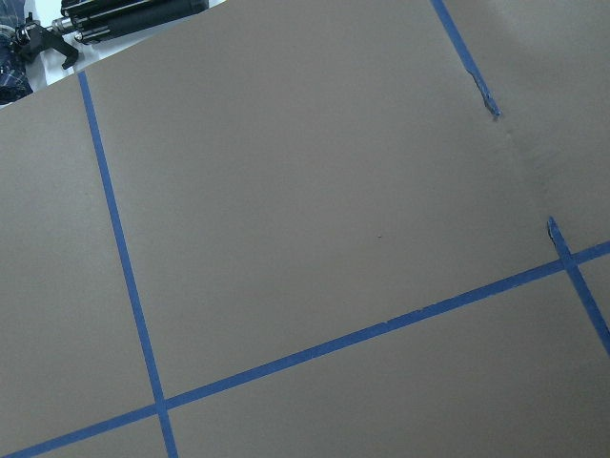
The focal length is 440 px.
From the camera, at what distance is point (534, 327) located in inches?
15.01

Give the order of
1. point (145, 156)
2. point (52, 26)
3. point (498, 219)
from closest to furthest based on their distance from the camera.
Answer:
point (498, 219) < point (145, 156) < point (52, 26)

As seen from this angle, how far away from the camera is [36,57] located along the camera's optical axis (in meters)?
0.661

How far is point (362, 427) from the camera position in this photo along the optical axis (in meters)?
0.395

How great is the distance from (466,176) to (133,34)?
1.641ft

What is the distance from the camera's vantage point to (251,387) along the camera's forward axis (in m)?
0.422

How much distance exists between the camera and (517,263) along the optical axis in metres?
0.393

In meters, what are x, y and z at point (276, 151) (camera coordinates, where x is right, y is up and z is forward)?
(-0.030, 0.083, 0.459)

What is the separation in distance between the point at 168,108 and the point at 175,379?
0.290 metres

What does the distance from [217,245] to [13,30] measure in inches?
18.67

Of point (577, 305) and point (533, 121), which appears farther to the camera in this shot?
point (533, 121)

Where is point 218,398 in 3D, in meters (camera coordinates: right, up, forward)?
(-0.083, -0.160, 0.426)

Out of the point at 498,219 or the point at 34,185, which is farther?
the point at 34,185

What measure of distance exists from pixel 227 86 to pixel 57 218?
24.2 centimetres

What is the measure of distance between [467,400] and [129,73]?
1.622ft

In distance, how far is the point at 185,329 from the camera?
445 millimetres

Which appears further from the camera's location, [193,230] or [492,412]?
[193,230]

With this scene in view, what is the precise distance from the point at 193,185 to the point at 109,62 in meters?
0.196

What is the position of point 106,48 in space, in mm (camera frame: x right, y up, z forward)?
(-288, 265, 640)

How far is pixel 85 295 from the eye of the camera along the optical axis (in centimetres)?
47.4

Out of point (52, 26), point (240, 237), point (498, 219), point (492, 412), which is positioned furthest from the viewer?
point (52, 26)

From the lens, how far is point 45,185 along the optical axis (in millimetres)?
511

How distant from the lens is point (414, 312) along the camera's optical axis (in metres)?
0.404
